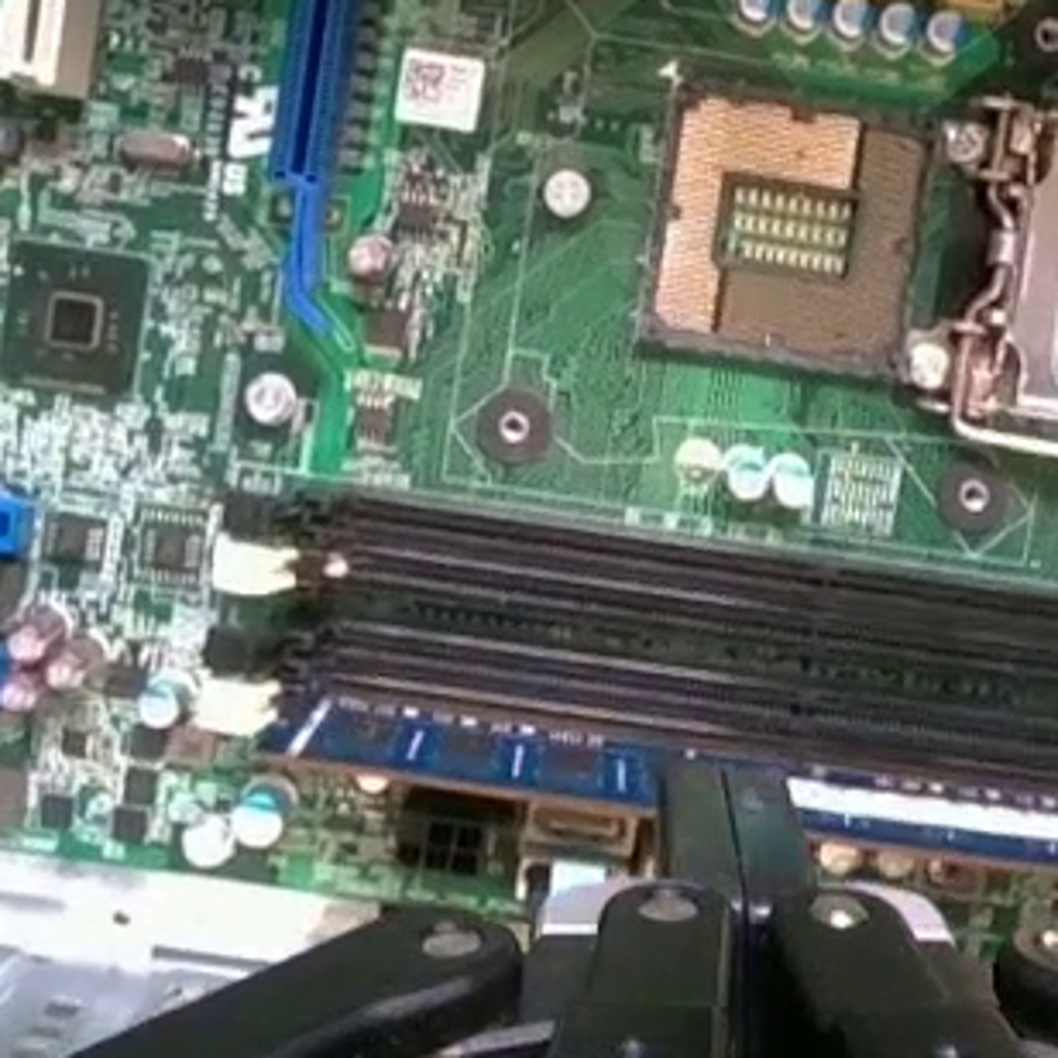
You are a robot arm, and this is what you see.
Along the image's horizontal, which way should someone push the ram seen at column 455, row 760 to move it toward the open CPU socket seen at column 781, row 221, left or right?
Answer: right
Rotate the picture so its right edge becomes the top. Is the ram seen at column 455, row 760 now above or below the open CPU socket seen at column 781, row 221?
Answer: below
If rows were numbered upward starting from the bottom edge, which of the open CPU socket seen at column 781, row 221 or the ram seen at column 455, row 760 would be in a lower-numbered row?
Answer: the ram
Which of the open CPU socket seen at column 781, row 221 or the ram seen at column 455, row 760 sits with a smaller gap to the image's upper border?
Answer: the open CPU socket
